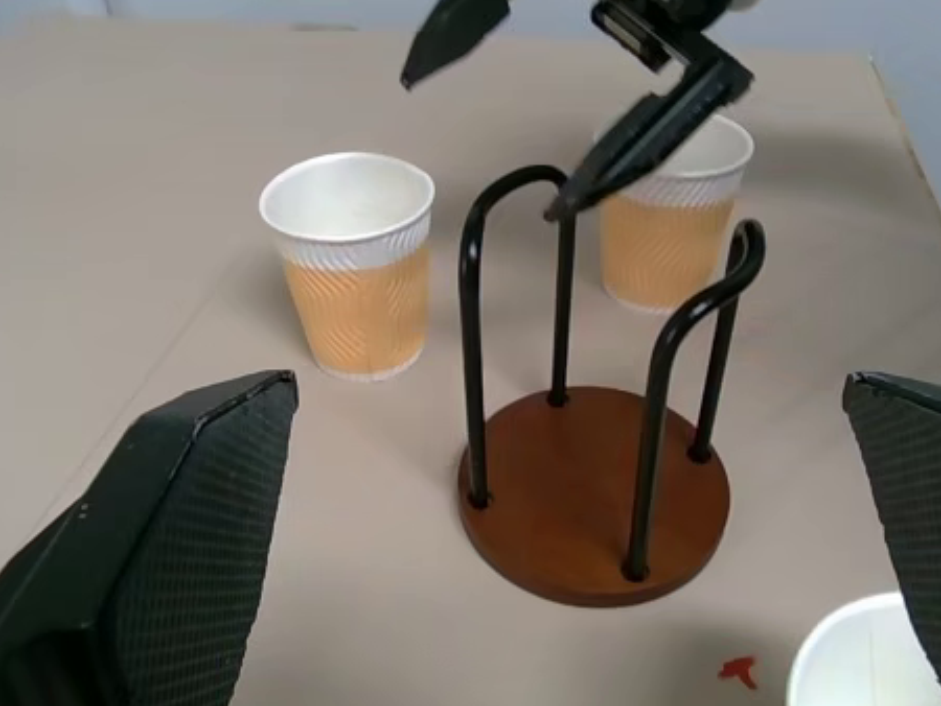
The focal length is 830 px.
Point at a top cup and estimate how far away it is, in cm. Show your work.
Location: (346, 216)
Endpoints: (347, 153), (347, 377)
Apparent size = 377 − 153 = 224 px
Physical size ≈ 10.2 cm
Distance from the camera = focal length × physical size ÷ apparent size = 830 × 10.2 ÷ 224 = 37.8 cm
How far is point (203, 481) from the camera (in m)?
0.074
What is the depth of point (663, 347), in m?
0.224
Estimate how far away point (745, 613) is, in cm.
28.6
